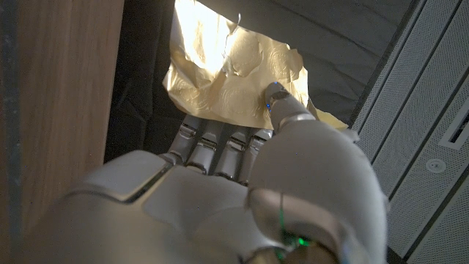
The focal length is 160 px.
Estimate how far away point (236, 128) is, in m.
0.131
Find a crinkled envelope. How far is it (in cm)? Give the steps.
Location: (229, 59)
Opposite edges: (170, 53), (306, 80)
Size in the image = sqrt((306 - 170)^2 + (80 - 53)^2) = 139 px
Physical size: about 11.3 cm
Depth = focal length * physical size / size in the image = 160 * 11.3 / 139 = 13.0 cm
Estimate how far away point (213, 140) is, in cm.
12.6
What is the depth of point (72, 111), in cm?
31.9
